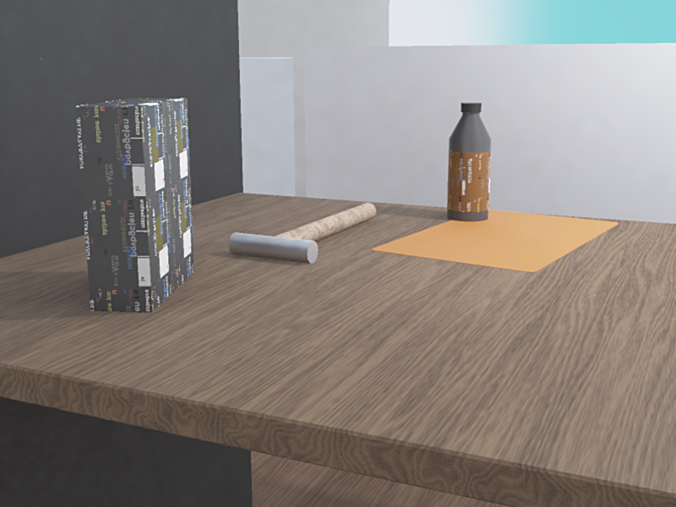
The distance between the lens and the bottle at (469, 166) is 1216 millimeters.
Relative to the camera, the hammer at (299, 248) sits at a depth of 979 millimeters.
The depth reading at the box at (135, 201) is 773 millimeters.
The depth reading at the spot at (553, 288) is 875 millimeters.
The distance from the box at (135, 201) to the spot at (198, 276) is 175 millimeters.
